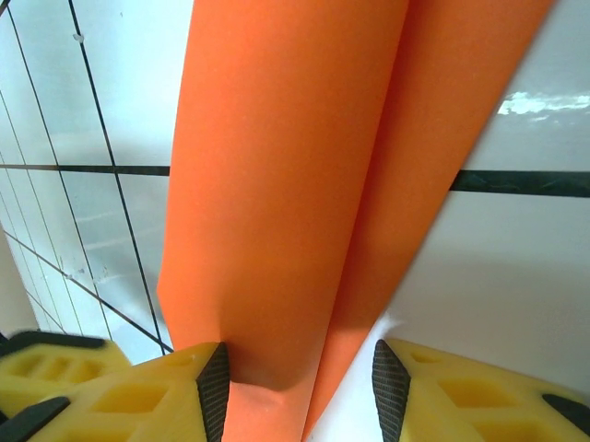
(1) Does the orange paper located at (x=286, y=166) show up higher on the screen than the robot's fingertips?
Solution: Yep.
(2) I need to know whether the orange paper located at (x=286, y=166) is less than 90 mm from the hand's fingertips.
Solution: Yep.
